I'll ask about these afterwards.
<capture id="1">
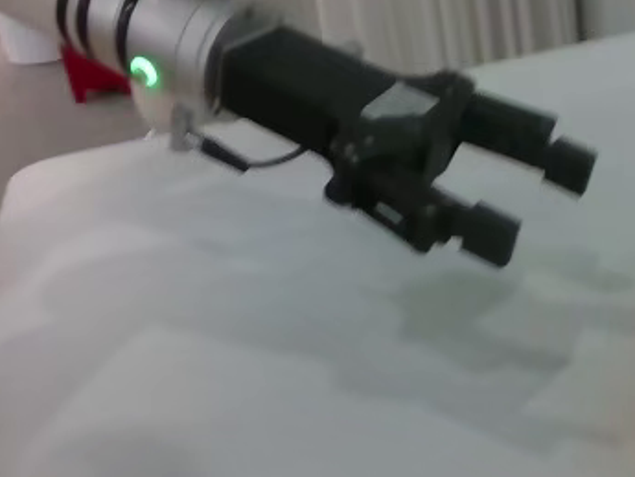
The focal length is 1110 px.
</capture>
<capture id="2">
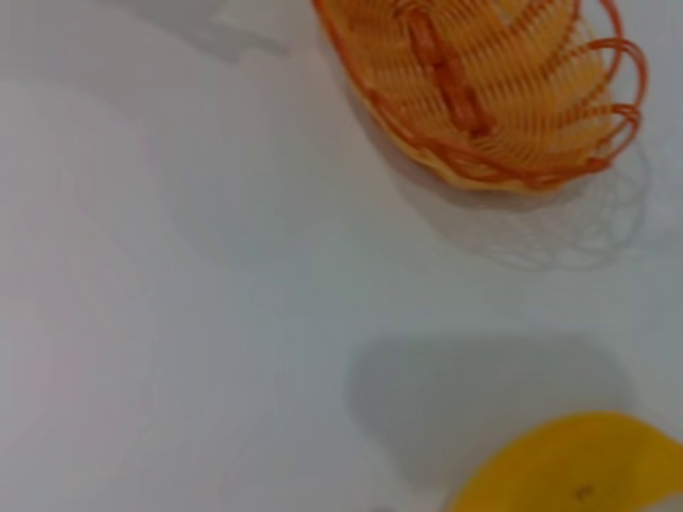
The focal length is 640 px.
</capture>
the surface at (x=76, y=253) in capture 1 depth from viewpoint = 65 cm
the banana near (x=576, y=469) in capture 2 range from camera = 22 cm
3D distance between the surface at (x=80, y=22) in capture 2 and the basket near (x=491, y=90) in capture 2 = 20 cm
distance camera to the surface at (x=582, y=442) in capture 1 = 41 cm
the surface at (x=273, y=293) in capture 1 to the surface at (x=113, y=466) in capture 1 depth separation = 10 cm
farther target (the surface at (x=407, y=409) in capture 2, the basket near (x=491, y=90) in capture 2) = the basket near (x=491, y=90) in capture 2
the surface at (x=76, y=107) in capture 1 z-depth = 295 cm
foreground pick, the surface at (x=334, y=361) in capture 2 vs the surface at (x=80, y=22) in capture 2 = the surface at (x=334, y=361) in capture 2
